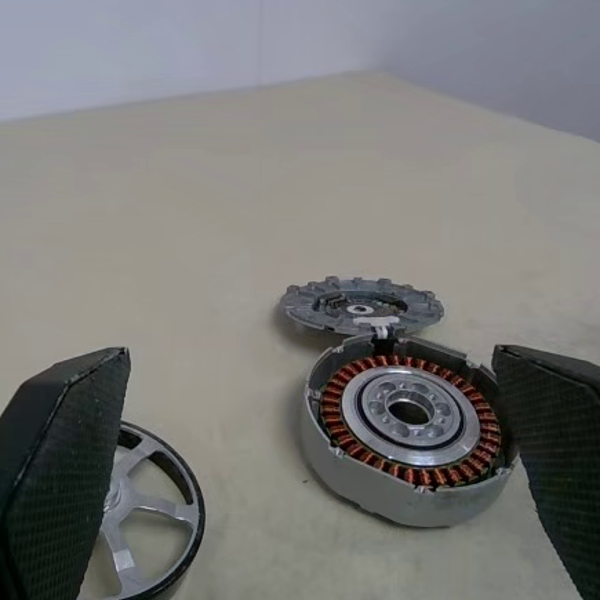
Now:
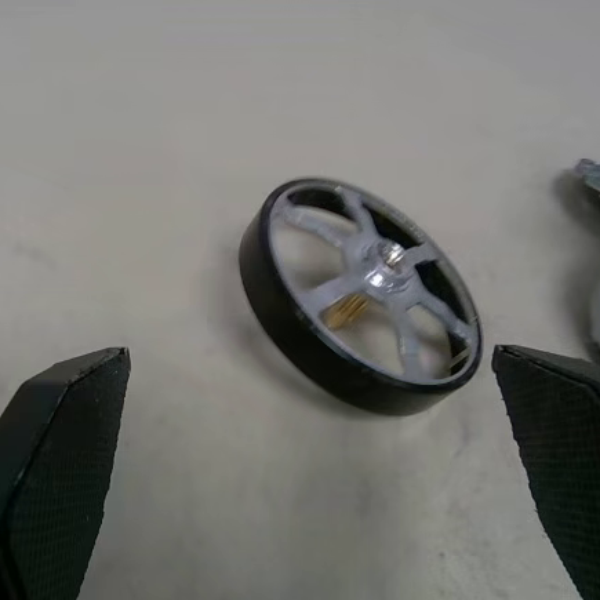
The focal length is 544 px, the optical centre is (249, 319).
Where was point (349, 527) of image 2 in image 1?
out of view
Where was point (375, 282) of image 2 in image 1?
hidden
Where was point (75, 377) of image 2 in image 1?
on the gripper
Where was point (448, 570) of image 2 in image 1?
out of view
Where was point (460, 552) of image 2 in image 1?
out of view
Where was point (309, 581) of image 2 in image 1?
out of view
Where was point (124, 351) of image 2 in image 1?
on the gripper
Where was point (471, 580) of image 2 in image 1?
out of view
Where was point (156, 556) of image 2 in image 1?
out of view
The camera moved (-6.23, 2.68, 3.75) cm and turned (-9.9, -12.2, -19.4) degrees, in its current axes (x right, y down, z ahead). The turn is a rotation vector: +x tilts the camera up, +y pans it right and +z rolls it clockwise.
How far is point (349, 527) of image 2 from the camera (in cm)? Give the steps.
In image 1: out of view, so can't triangulate
Depth by eye: about 13.2 cm
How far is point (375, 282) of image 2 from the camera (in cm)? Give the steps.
In image 1: hidden, so can't triangulate
Depth by eye: about 15.5 cm
